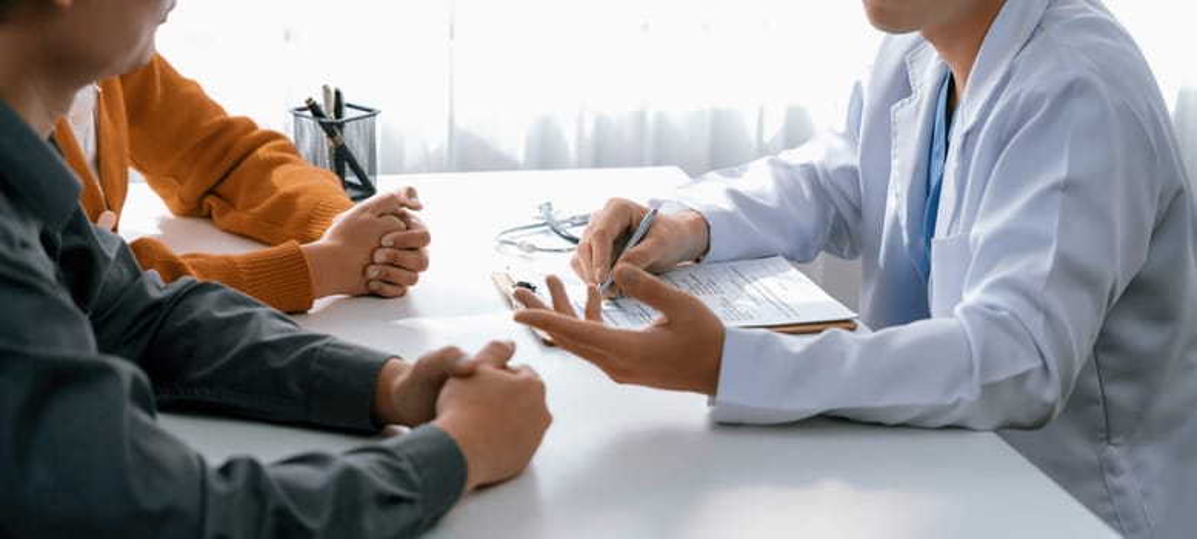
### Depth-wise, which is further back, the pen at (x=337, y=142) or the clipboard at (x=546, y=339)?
pen

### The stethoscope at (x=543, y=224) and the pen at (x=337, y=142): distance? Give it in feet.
0.8

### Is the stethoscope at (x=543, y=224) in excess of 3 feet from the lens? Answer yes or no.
yes

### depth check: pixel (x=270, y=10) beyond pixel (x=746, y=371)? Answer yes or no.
yes

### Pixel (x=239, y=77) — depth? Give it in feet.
9.0

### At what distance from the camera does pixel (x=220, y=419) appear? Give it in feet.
5.4

